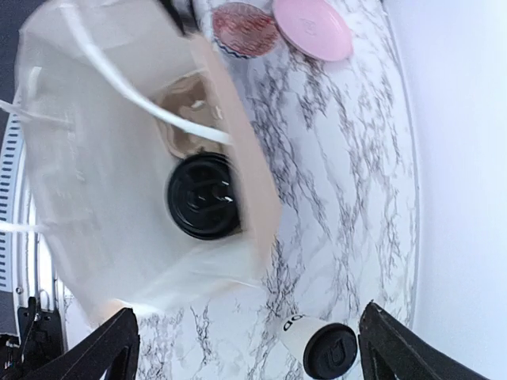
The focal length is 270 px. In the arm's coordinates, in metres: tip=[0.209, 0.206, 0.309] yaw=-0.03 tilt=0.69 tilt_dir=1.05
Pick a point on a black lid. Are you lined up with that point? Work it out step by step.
Black lid: pixel (201, 199)
Going straight down, the gripper lands at: (170, 254)
Offset right in the image ≈ 0.018 m
Offset up in the image ≈ 0.067 m
Image right, in the arm's axes = (cos(yaw), sin(yaw)) = (cos(-0.03), sin(-0.03)) = (1.000, -0.030)
Image up, in the arm's axes = (-sin(yaw), cos(yaw)) = (0.030, 1.000)
Move = offset right × image right + offset up × image up = 0.018 × (1.000, -0.030) + 0.067 × (0.030, 1.000) = (0.020, 0.066) m
Target = tip + move = (0.209, 0.206) + (0.020, 0.066) = (0.229, 0.272) m
Length of the move = √(0.020² + 0.066²) = 0.069 m
Lined up (within 0.02 m)? 0.069 ≥ 0.02, so no
